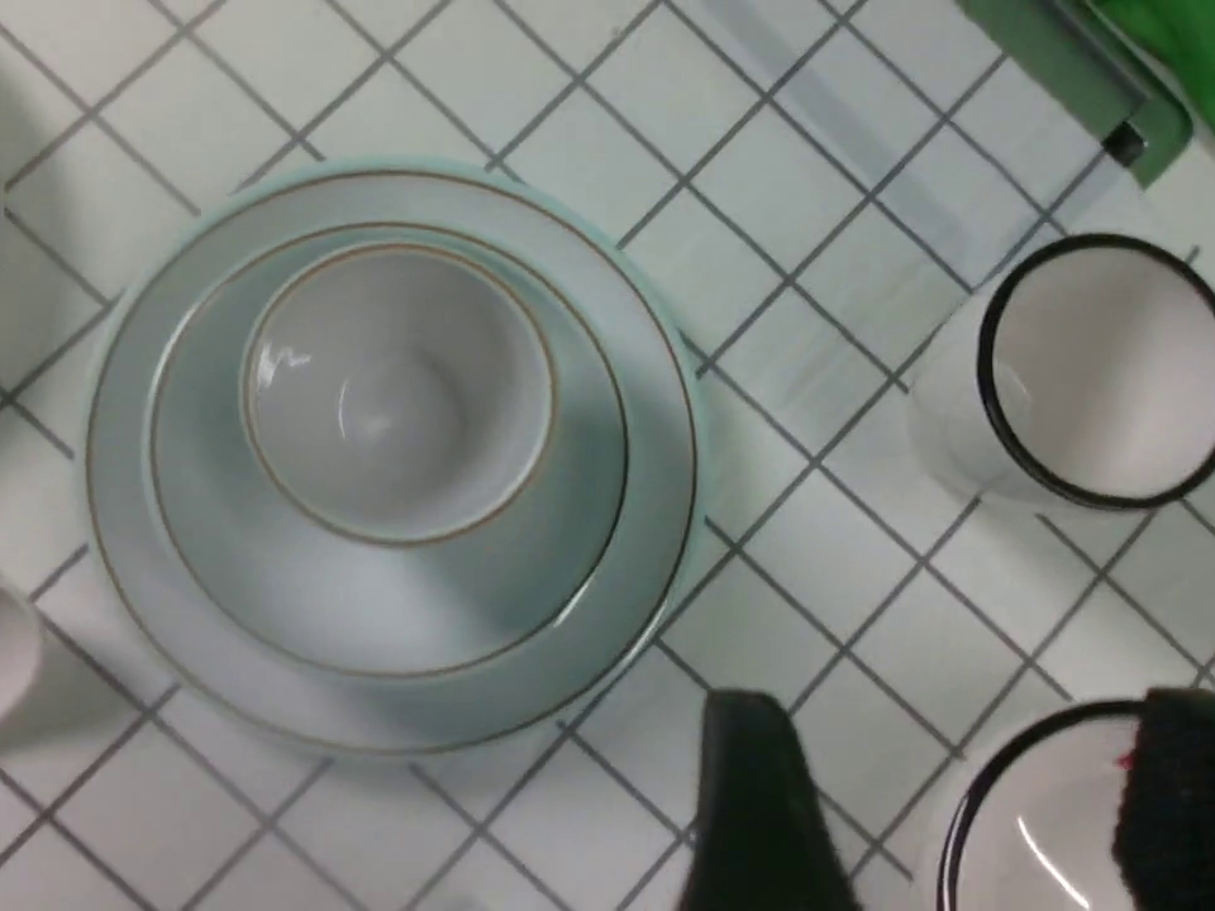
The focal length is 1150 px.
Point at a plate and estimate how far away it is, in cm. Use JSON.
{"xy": [337, 712], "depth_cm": 32.5}
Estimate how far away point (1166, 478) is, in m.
0.309
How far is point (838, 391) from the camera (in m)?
0.377
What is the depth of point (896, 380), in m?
0.380
